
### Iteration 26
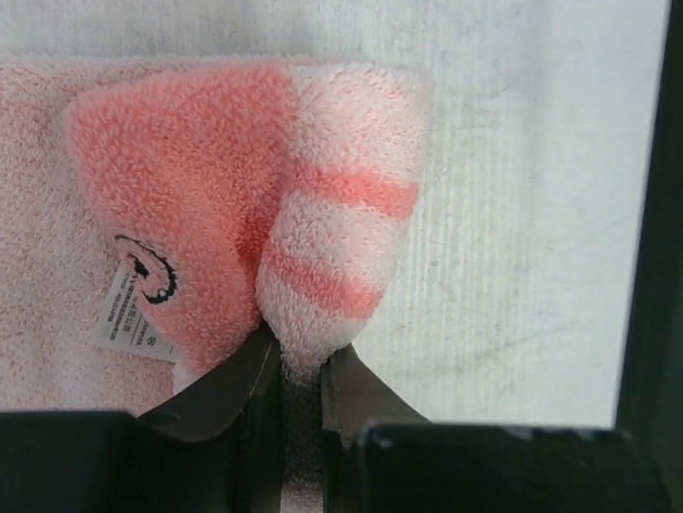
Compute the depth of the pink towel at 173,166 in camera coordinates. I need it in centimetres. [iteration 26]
10.5 cm

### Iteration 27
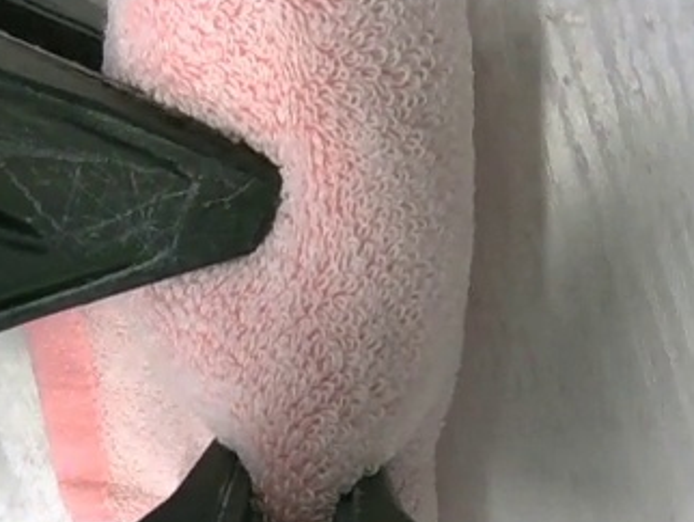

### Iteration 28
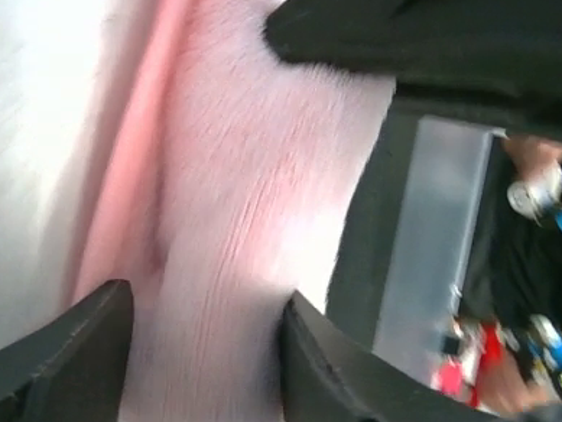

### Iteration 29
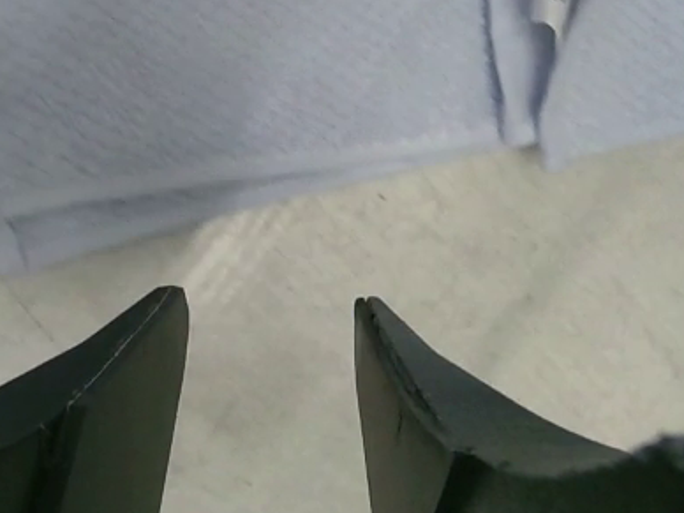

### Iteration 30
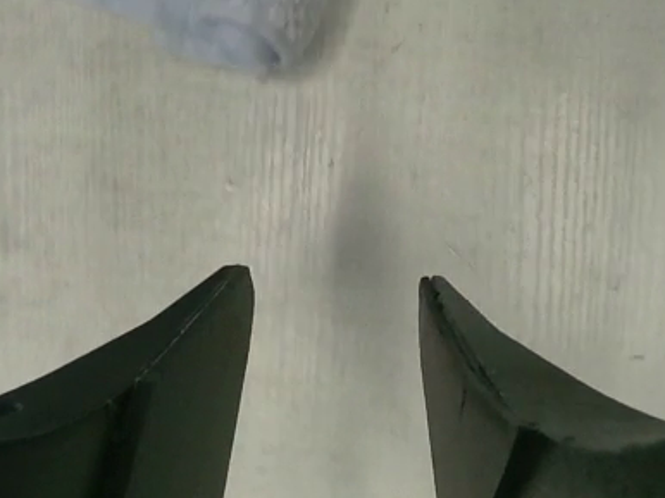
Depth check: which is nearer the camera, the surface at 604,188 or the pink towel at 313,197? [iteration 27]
The pink towel at 313,197
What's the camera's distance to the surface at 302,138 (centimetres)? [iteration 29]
20.7 cm
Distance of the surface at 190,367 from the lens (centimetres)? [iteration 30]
10.2 cm
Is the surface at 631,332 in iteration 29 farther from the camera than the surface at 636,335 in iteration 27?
Yep
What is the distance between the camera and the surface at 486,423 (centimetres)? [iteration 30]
7.7 cm
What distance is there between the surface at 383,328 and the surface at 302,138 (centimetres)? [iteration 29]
9.9 cm
